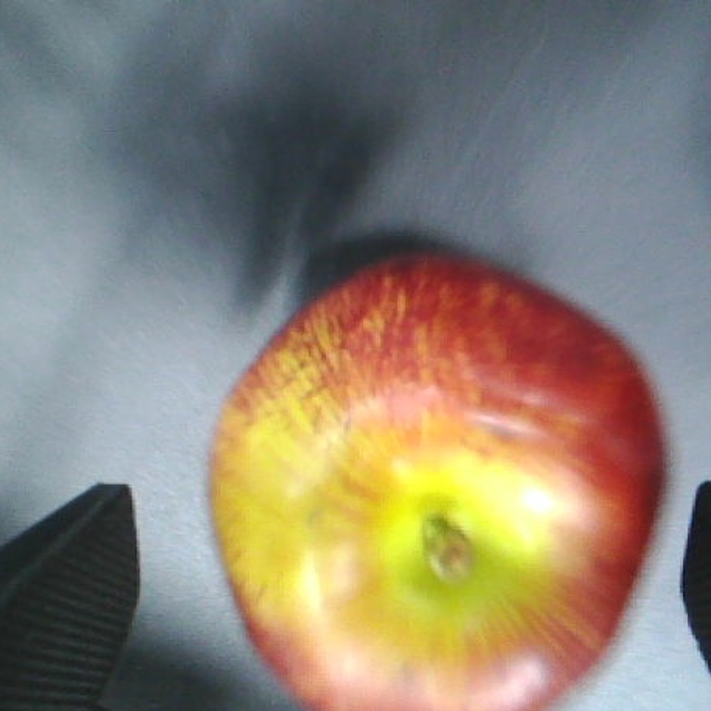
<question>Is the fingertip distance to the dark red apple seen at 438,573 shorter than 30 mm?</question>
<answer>yes</answer>
